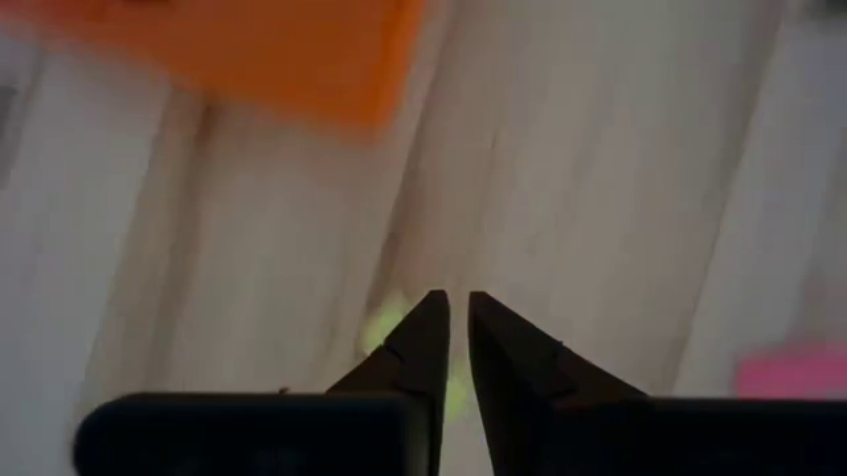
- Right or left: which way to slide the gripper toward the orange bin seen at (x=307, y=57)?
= left
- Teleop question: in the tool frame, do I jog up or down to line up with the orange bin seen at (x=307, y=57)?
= up
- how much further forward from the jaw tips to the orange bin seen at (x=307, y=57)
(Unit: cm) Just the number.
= 8.4
